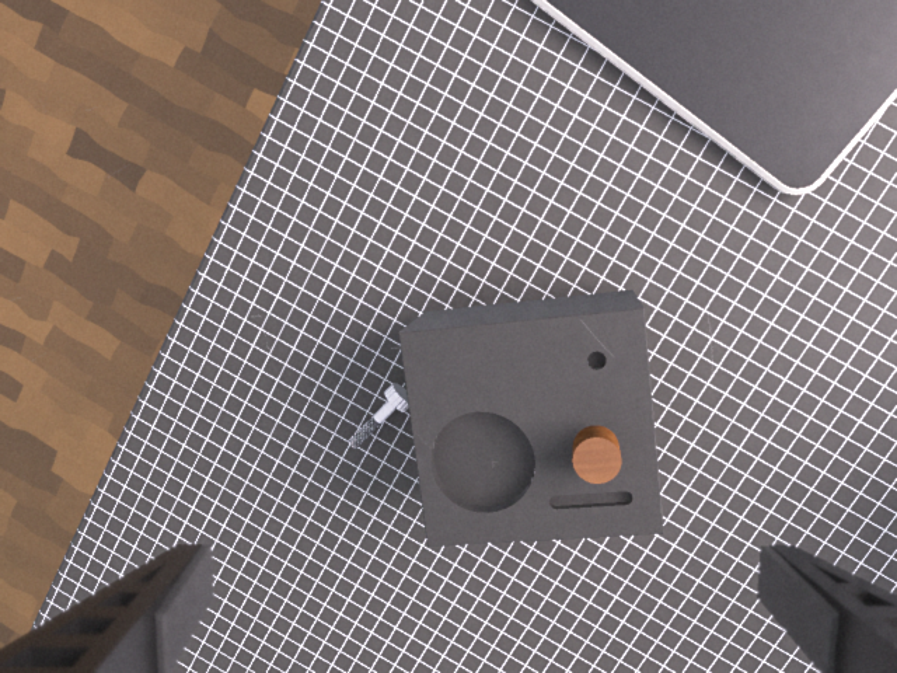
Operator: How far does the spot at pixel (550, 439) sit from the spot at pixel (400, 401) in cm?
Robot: 7.4
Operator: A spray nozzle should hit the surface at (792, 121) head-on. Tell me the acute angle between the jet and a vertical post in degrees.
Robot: 0
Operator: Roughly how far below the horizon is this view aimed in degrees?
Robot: 77
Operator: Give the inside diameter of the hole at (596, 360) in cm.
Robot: 0.6
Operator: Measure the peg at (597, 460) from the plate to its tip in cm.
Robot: 1.5
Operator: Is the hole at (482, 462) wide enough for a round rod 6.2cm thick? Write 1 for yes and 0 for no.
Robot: 0
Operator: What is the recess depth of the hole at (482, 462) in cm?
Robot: 0.7
